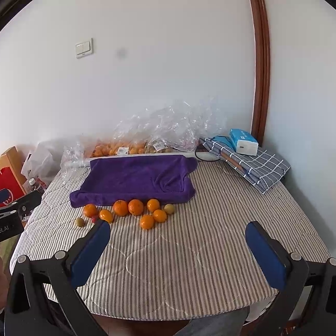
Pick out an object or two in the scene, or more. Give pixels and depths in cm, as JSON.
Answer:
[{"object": "blue tissue pack", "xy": [243, 141], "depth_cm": 53.7}, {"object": "purple towel-covered tray", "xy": [136, 178], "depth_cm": 52.2}]

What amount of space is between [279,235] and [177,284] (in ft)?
0.879

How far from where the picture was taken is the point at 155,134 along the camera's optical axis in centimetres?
65.4

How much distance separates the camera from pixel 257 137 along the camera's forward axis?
0.716 meters

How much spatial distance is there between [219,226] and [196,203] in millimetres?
95

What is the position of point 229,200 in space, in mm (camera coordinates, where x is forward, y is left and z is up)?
(416, -171, -92)

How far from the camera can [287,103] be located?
472 millimetres

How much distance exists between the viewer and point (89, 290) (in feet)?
0.729

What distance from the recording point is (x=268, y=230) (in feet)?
1.029

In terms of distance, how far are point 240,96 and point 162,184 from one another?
1.836 ft

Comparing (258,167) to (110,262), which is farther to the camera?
(258,167)

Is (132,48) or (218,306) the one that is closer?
(218,306)

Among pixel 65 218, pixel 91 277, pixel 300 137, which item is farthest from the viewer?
pixel 300 137

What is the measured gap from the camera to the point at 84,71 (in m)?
0.556

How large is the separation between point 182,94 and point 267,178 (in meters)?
0.484

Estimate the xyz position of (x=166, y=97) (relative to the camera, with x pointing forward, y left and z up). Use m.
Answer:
(0.652, 0.009, 0.310)

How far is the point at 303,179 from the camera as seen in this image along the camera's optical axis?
42.7 cm

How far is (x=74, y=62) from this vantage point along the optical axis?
1.719 feet
